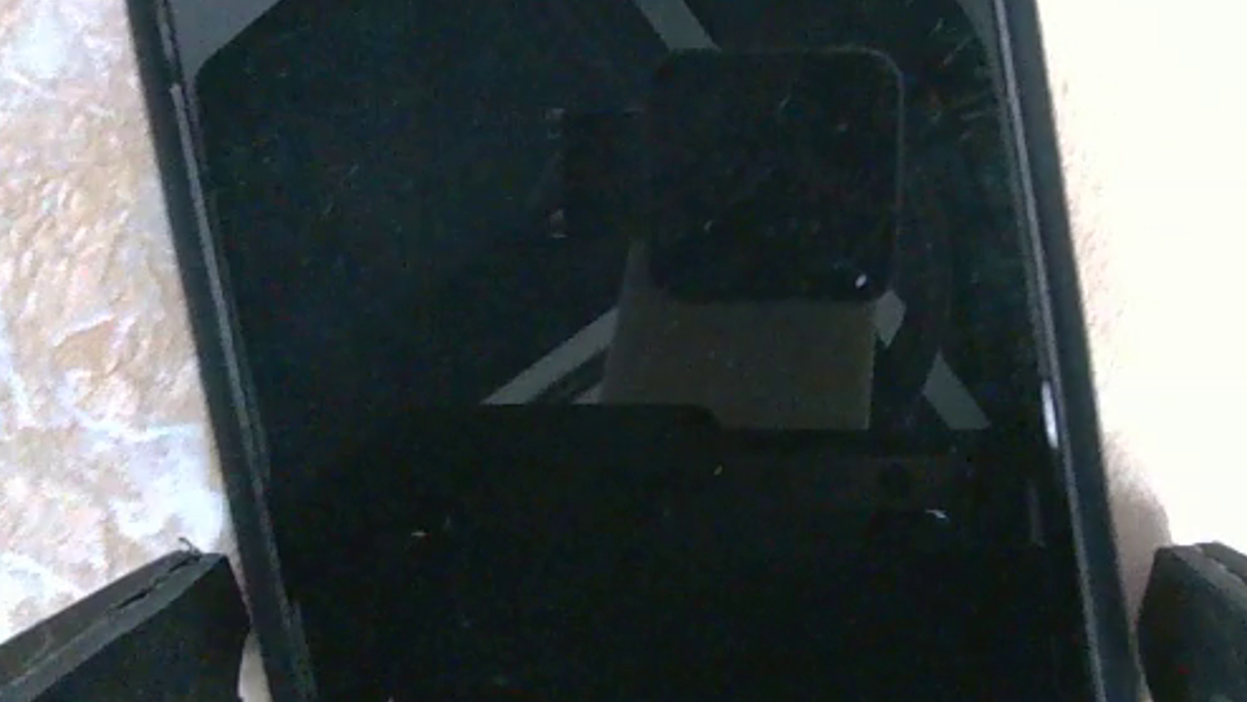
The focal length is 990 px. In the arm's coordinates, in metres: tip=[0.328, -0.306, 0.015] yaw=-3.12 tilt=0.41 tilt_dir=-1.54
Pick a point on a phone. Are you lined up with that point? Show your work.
Phone: at (624, 352)
Spot straight below the gripper: (690, 602)
Offset right in the image ≈ -0.005 m
Offset up in the image ≈ 0.025 m
Image right, in the arm's axes = (cos(yaw), sin(yaw)) = (cos(-3.12), sin(-3.12)) = (-1.000, -0.022)
Image up, in the arm's axes = (-sin(yaw), cos(yaw)) = (0.022, -1.000)
Move = offset right × image right + offset up × image up = -0.005 × (-1.000, -0.022) + 0.025 × (0.022, -1.000) = (0.006, -0.025) m
Target = tip + move = (0.328, -0.306) + (0.006, -0.025) = (0.334, -0.331) m
Length of the move = √(0.006² + (-0.025)²) = 0.026 m
Lined up (within 0.02 m)? 0.026 ≥ 0.02, so no
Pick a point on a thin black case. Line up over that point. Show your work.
Thin black case: at (1013, 23)
Spot straight below the gripper: (690, 602)
Offset right in the image ≈ 0.029 m
Offset up in the image ≈ 0.053 m
Image right, in the arm's axes = (cos(yaw), sin(yaw)) = (cos(-3.12), sin(-3.12)) = (-1.000, -0.022)
Image up, in the arm's axes = (-sin(yaw), cos(yaw)) = (0.022, -1.000)
Move = offset right × image right + offset up × image up = 0.029 × (-1.000, -0.022) + 0.053 × (0.022, -1.000) = (-0.028, -0.054) m
Target = tip + move = (0.328, -0.306) + (-0.028, -0.054) = (0.300, -0.360) m
Length of the move = √((-0.028)² + (-0.054)²) = 0.061 m
Lined up before the move (within 0.02 m)? 0.061 ≥ 0.02, so no
